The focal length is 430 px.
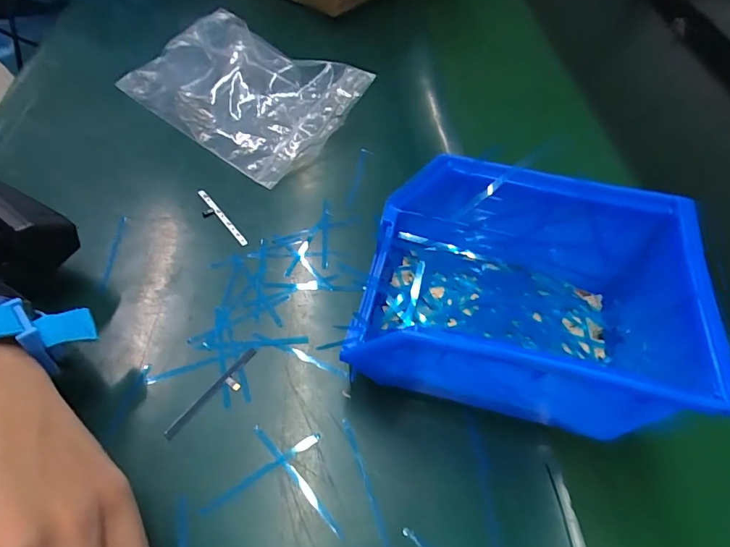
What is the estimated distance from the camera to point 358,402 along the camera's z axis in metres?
0.219

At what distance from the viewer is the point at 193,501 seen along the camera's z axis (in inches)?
7.25

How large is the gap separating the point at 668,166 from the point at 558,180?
0.935 metres

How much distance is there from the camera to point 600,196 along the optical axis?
221 mm

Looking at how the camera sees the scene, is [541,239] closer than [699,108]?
Yes

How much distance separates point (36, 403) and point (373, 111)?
0.967 ft

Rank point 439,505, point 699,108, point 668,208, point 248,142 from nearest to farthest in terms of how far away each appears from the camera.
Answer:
point 439,505
point 668,208
point 248,142
point 699,108

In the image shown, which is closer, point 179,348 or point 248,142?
point 179,348

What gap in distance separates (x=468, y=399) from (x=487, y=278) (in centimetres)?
7.2

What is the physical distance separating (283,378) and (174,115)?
24.5 cm

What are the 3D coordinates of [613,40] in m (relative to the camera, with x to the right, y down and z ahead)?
(0.556, -0.523, 1.046)

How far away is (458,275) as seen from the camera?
24.8cm

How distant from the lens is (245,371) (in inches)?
8.84

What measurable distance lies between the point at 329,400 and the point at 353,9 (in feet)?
1.496

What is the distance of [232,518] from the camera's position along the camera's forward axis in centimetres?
18.1

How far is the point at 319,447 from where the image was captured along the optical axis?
0.203 meters

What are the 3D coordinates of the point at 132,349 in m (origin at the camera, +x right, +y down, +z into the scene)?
(-0.127, 0.041, 0.227)

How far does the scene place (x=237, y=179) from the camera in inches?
12.39

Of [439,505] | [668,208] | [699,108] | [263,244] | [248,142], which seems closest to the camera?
[439,505]

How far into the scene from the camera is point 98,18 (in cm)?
55.5

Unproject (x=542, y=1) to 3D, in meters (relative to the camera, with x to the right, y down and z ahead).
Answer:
(0.372, -0.575, 0.982)

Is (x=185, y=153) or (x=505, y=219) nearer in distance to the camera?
(x=505, y=219)

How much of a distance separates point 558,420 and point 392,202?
13.9cm
